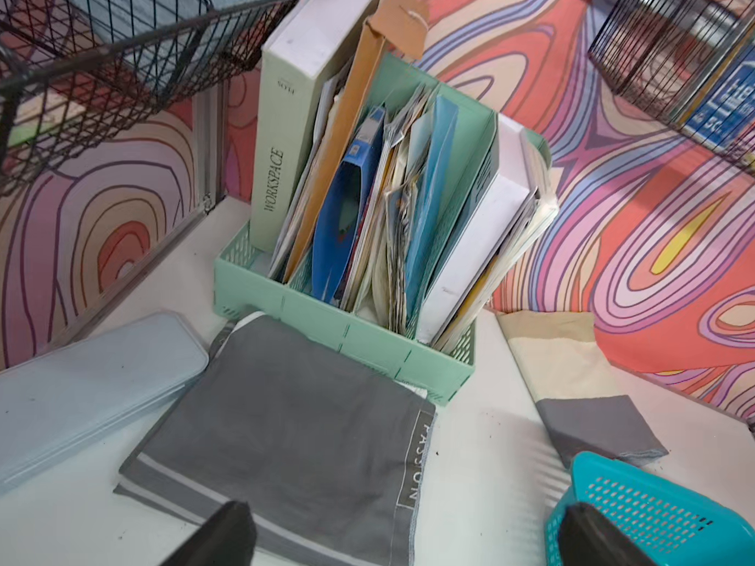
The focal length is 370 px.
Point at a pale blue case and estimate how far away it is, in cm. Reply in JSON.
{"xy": [48, 403], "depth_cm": 31.7}
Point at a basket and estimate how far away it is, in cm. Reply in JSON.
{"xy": [676, 522], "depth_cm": 45.0}
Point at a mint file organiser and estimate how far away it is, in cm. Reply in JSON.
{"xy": [374, 338], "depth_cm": 44.4}
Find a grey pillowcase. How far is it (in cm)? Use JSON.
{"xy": [288, 442], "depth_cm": 40.0}
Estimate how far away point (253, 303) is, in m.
0.438
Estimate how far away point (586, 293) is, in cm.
67.3
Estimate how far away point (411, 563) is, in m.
0.371
